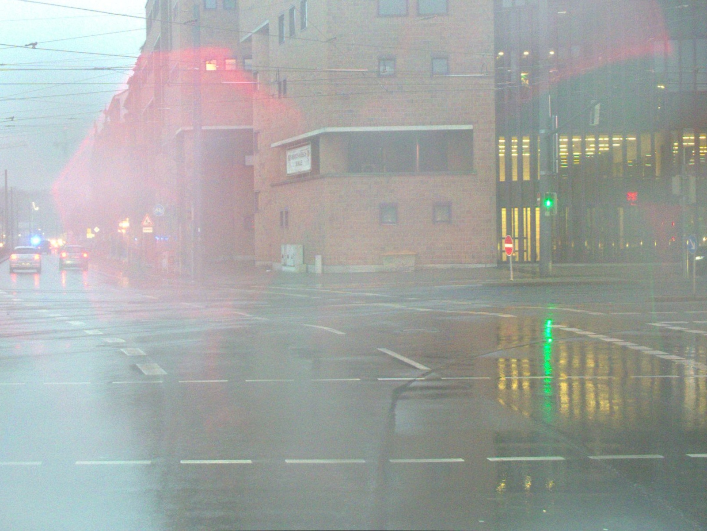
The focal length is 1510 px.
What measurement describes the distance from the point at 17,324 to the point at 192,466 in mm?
50832

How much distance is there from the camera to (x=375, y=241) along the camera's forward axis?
2705 inches

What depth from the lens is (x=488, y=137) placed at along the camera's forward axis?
68370mm

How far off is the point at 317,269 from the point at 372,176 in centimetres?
620

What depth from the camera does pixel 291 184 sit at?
7850 cm

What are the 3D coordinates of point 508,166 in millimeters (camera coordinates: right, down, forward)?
(7001, -4425, 68386)

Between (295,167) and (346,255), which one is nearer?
(346,255)

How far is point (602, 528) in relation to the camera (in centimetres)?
762

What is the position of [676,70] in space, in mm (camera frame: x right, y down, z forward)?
(9400, -5646, 44169)

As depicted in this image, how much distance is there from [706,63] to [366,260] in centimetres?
2720

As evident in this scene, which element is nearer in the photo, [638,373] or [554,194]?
[638,373]

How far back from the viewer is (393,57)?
68.5 m

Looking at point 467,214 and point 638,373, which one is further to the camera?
point 467,214

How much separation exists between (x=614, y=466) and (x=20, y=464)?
391 centimetres

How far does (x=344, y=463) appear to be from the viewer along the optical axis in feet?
33.4

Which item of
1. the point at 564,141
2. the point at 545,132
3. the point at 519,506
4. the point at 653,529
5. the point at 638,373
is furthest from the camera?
the point at 545,132

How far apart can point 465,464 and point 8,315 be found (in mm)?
50746

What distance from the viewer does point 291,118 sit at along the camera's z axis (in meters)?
79.6

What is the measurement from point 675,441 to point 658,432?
55 centimetres

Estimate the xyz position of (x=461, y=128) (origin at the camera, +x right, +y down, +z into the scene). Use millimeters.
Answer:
(4885, -6141, 68496)

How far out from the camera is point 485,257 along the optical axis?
68498 millimetres

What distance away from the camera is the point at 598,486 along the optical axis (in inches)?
370

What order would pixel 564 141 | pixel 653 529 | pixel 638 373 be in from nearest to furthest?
pixel 653 529, pixel 638 373, pixel 564 141
